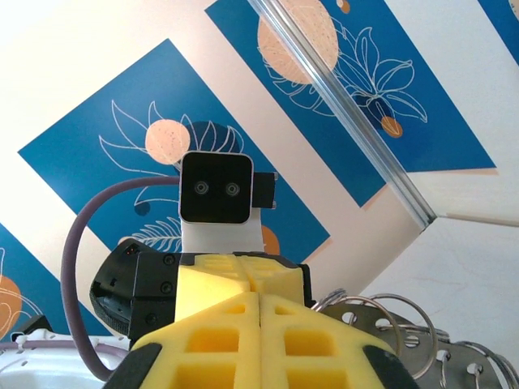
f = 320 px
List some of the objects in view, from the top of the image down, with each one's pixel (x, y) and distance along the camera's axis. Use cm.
blue floral poster: [363, 44]; 61.9 cm
blue floral poster: [141, 123]; 72.0 cm
blue floral poster: [27, 289]; 68.3 cm

